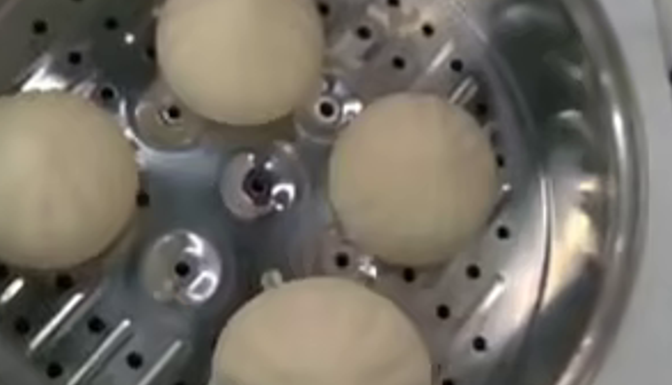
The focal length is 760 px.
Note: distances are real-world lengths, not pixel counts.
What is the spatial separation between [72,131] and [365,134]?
0.121 meters

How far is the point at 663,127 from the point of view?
587mm

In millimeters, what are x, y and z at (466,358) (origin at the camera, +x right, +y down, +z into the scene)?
(58, 75, 339)

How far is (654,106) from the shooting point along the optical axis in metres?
0.590

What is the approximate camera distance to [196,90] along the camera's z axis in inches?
13.03

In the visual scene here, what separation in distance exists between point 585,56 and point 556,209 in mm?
68

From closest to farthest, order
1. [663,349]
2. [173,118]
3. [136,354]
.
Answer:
[136,354] < [173,118] < [663,349]

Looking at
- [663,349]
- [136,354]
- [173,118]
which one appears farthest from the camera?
[663,349]

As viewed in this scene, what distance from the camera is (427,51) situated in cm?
37.6

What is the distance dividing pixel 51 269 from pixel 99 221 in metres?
0.032

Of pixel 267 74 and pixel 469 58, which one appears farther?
pixel 469 58

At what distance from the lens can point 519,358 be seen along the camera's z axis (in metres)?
0.325

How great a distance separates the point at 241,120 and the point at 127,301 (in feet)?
0.311

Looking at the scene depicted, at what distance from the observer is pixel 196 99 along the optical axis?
334 millimetres

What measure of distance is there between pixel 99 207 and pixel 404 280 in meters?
0.140

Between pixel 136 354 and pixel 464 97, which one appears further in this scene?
pixel 464 97

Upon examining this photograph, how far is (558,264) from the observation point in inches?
13.24

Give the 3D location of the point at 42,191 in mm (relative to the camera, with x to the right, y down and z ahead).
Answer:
(-114, 0, 287)

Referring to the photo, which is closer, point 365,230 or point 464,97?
point 365,230

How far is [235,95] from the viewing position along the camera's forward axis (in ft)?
1.081

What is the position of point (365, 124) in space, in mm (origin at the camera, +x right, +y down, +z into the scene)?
(12, -28, 329)

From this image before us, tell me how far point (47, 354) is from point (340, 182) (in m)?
0.144

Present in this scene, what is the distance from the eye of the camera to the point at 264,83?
1.085ft
